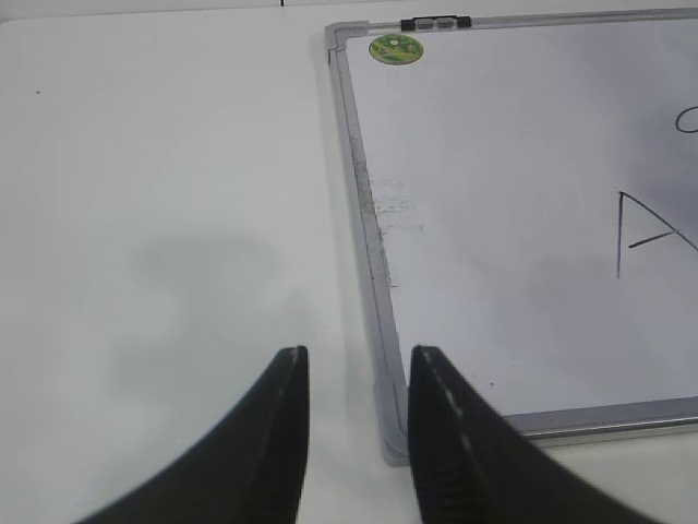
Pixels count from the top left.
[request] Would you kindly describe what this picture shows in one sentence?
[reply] A whiteboard with a grey frame and some black marker lines lies on a white surface, with two dark gripper fingers reaching in from the bottom.
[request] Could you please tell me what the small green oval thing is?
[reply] A sticker or magnet
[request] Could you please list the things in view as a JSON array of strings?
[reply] ["whiteboard", "green oval sticker", "black marker lines", "white table", "gripper fingers"]
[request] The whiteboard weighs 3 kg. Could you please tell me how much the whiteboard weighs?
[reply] 3 kg
[request] From this vantage point, how far off is the spot at pixel (x=520, y=275)? No need to be exact. Don't use digits.
[reply] thirty-seven centimetres
[request] Give me the direct distance from the pale tabletop at (x=164, y=219) to the spot at pixel (x=257, y=16). No need to be exact. Don't use digits.
[reply] thirty centimetres
